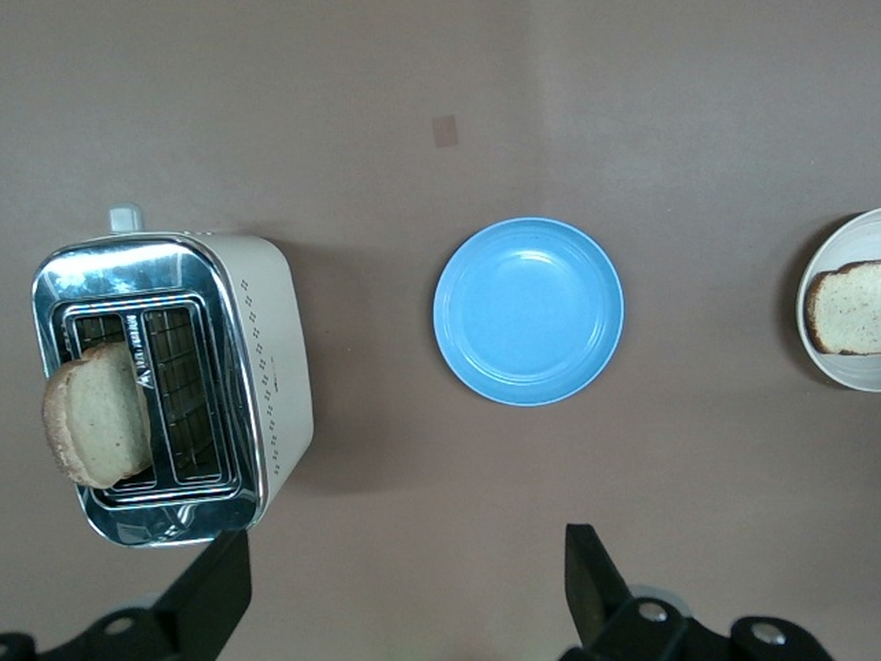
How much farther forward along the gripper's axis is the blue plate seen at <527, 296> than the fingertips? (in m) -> 0.409
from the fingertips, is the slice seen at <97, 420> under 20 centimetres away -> no
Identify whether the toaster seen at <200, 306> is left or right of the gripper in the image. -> left
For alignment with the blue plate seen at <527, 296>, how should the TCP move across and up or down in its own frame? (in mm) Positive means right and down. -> +97, -68
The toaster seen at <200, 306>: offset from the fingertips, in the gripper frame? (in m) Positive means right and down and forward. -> -0.171, -0.064, +0.236
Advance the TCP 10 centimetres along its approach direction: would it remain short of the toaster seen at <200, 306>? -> yes
